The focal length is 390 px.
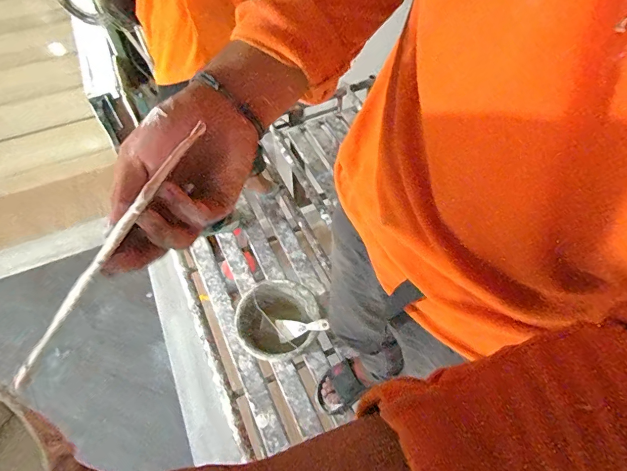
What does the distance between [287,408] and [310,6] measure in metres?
1.201

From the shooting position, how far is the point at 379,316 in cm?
125.0

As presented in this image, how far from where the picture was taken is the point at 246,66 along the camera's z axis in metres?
0.282

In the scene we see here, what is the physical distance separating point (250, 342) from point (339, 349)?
0.318 m

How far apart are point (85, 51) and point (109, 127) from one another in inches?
12.85

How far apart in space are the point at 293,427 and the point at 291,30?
1.169 metres

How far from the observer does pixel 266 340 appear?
1191 millimetres

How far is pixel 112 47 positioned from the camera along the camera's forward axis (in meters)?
1.760

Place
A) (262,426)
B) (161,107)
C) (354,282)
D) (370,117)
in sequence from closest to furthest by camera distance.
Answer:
1. (161,107)
2. (370,117)
3. (262,426)
4. (354,282)

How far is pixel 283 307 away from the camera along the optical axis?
125.6 centimetres

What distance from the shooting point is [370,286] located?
54.51 inches

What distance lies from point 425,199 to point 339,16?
155mm

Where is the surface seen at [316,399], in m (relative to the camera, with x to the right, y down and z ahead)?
(0.008, 0.510, 1.206)

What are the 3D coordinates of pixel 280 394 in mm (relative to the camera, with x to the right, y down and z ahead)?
(-105, 505, 1229)

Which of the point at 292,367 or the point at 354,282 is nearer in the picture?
the point at 292,367

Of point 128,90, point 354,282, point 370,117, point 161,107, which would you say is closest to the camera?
point 161,107

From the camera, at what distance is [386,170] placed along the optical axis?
323 mm

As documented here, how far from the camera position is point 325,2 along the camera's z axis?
291mm

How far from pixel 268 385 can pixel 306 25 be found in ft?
3.806

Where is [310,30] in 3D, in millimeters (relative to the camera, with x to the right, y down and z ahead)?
(-2, -153, 289)

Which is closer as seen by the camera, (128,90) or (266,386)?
(266,386)

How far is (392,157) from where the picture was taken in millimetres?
314

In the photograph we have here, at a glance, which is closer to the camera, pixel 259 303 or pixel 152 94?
pixel 259 303
